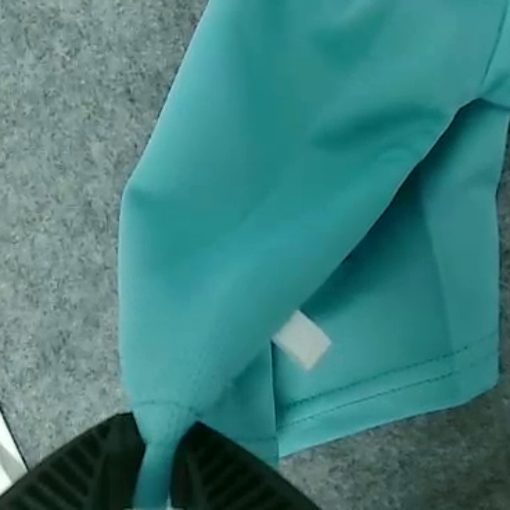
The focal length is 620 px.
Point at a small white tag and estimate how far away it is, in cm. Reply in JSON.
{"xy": [298, 338], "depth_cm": 20.5}
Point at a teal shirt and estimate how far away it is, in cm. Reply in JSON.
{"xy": [421, 72], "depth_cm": 17.5}
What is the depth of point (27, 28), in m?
0.239
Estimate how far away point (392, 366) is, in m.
0.206
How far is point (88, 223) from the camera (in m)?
0.240
